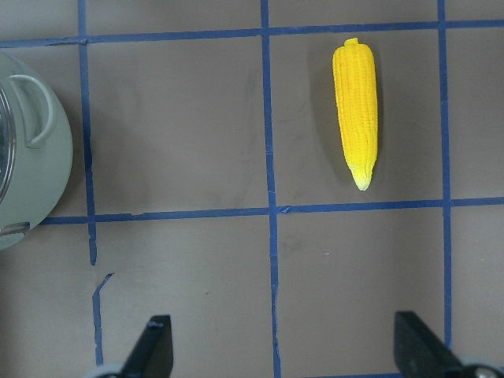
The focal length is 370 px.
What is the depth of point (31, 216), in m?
0.408
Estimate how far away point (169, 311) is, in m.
0.498
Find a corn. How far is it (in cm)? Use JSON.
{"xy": [352, 59], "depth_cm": 44.0}
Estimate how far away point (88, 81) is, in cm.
48.1
